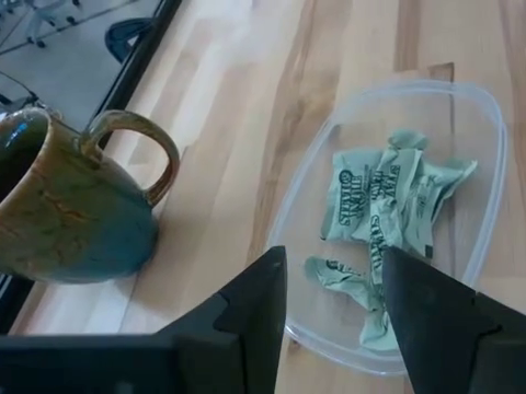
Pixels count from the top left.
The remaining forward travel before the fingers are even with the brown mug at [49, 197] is 8.7cm.
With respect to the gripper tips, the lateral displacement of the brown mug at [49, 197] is 15.1cm to the left.
